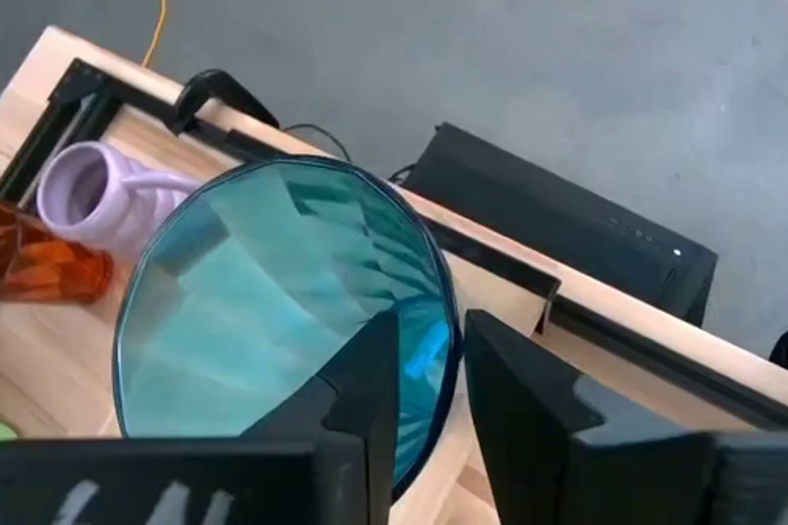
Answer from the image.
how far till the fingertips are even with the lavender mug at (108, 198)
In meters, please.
0.291 meters.

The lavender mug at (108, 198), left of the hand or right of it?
Left.

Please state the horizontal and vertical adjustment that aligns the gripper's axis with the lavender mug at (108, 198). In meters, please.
Left by 0.233 meters / down by 0.052 meters.

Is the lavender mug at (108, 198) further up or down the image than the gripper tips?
Up.

